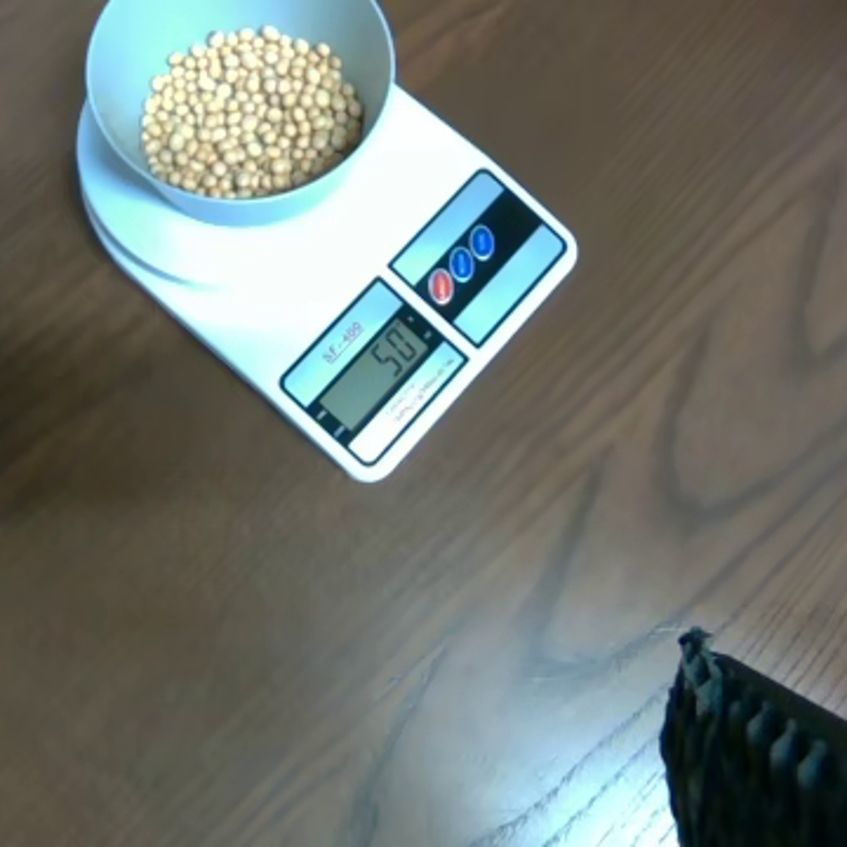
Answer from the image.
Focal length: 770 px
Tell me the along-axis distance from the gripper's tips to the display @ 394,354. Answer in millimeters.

248mm more.

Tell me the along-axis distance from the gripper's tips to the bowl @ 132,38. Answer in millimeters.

284mm more.

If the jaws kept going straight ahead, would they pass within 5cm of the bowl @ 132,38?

No.

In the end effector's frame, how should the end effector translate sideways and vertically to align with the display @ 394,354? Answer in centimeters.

You'd move 3.6cm to the right and 4.9cm down.

